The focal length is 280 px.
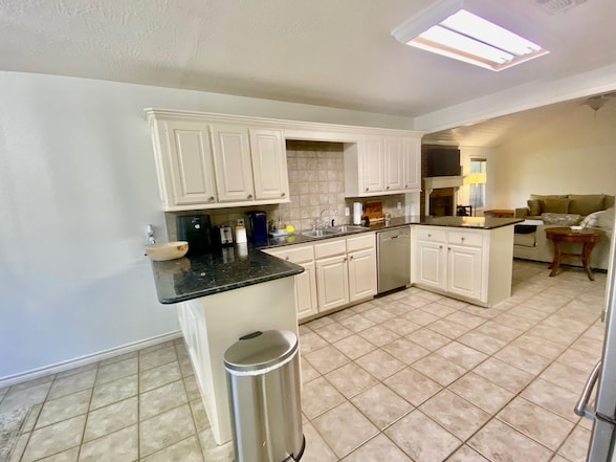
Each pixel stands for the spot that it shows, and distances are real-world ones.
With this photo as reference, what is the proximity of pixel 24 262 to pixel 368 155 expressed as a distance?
3.57m

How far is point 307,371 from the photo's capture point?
7.27ft

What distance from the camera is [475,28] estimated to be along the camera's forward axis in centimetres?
193

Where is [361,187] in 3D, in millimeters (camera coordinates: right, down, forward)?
(686, -557, 3601)

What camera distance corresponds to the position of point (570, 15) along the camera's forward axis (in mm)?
1891

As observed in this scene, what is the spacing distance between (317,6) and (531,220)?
18.8ft

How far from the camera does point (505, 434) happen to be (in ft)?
5.16

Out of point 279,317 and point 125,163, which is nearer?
point 279,317

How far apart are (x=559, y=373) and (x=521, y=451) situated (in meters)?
0.92

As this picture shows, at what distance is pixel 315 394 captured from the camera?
195cm

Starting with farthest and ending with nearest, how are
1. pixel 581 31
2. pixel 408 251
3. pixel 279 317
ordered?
pixel 408 251 > pixel 581 31 > pixel 279 317

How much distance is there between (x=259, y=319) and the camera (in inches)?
65.9

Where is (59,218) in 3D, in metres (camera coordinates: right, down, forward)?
(-2.08, -0.10, 2.30)

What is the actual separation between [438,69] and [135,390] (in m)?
3.74

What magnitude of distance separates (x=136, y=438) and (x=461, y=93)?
4.40 meters

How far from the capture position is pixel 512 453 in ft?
4.78

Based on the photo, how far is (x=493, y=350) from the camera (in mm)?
2361

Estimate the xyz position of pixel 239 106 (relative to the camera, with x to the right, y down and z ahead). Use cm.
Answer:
(-72, -130, 294)

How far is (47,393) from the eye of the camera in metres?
2.12

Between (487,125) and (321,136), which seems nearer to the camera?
(321,136)

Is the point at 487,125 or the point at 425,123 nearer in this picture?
the point at 425,123

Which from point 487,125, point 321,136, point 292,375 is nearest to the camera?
point 292,375

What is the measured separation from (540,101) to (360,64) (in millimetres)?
2144
